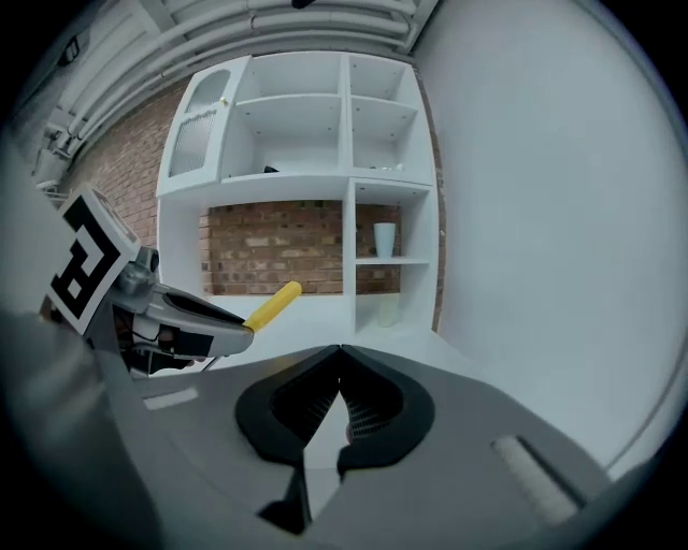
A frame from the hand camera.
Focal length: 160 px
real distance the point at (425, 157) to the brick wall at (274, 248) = 728 mm
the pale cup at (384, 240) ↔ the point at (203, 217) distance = 896 mm
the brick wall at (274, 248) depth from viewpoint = 737 mm
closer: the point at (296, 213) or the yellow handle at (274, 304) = the yellow handle at (274, 304)
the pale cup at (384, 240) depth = 554 mm
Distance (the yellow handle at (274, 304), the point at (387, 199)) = 585 mm
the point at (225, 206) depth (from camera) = 679 mm
